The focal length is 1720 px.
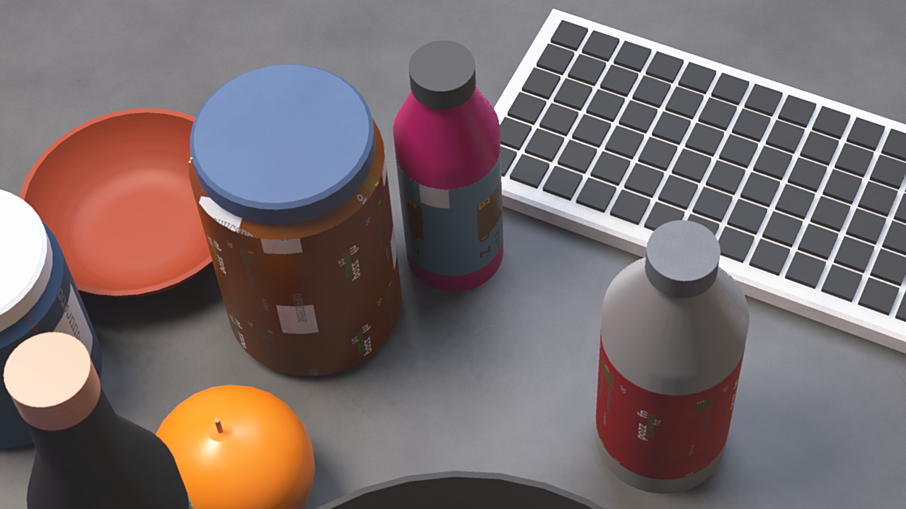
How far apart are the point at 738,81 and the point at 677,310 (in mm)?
259

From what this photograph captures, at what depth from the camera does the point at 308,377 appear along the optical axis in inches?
33.86

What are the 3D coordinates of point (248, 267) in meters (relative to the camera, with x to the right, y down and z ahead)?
(-0.093, 0.006, 0.781)

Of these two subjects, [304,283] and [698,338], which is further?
[304,283]

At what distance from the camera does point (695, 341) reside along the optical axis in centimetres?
71.8

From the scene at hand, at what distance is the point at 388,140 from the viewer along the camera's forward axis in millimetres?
942

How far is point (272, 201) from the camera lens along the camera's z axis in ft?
2.436

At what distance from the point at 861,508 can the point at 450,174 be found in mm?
248

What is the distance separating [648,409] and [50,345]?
273mm

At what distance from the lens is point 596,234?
0.893m

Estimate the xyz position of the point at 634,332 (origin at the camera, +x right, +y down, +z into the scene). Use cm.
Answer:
(7.6, 3.3, 72.5)

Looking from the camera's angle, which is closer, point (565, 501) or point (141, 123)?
point (565, 501)

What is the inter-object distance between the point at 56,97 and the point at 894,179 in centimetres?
46.1

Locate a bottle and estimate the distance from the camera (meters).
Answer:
(669, 362), 0.722 meters

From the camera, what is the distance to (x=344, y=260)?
78.2cm

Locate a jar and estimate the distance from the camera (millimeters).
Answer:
[297, 218], 749 millimeters

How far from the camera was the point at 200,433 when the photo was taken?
0.766 m

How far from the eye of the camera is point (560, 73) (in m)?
0.944

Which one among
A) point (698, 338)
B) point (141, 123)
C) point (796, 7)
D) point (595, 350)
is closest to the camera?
point (698, 338)
